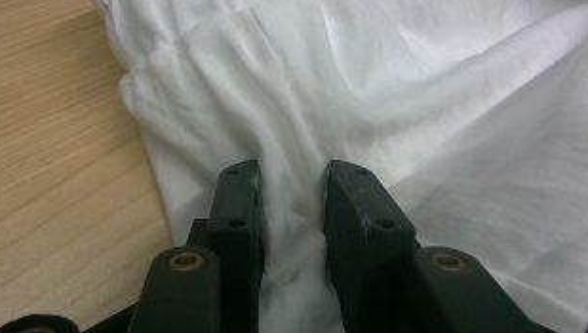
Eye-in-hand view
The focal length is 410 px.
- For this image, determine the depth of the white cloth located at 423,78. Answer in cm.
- 13.3 cm.
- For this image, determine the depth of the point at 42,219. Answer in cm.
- 10.2 cm.
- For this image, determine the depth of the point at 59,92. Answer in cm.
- 12.5 cm.
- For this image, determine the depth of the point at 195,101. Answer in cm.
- 10.3 cm.
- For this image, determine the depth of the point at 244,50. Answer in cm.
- 10.6 cm.
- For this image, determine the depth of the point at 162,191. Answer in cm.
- 9.8 cm.
